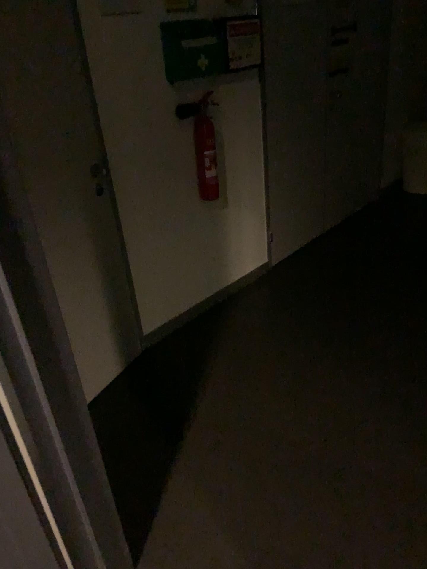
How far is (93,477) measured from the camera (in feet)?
4.16

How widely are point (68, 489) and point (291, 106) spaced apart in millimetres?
2578

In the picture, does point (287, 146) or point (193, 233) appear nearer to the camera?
point (193, 233)

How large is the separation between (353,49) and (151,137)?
6.46ft

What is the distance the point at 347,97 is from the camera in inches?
137

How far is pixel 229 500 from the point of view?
67.3 inches

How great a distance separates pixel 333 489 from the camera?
1.71m

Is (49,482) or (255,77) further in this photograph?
(255,77)

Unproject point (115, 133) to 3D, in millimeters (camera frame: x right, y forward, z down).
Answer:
(-425, 2088, -636)

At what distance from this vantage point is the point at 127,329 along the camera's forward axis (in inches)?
94.7

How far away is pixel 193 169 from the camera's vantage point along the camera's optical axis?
8.29 feet

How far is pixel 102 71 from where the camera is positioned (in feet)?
6.47

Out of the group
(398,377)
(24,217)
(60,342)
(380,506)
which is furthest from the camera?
(398,377)

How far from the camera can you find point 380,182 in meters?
4.39

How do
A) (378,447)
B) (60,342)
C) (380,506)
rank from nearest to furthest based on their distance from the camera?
1. (60,342)
2. (380,506)
3. (378,447)

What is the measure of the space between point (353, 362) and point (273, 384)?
416mm

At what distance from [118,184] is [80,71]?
494 mm

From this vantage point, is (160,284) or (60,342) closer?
(60,342)

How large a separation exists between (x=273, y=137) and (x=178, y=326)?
130cm

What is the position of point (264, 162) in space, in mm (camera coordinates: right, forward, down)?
(323, 2947, -719)

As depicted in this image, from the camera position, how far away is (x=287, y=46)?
111 inches

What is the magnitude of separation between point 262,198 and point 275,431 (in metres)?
1.56

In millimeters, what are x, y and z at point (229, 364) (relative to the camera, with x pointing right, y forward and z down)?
(84, 2402, 436)
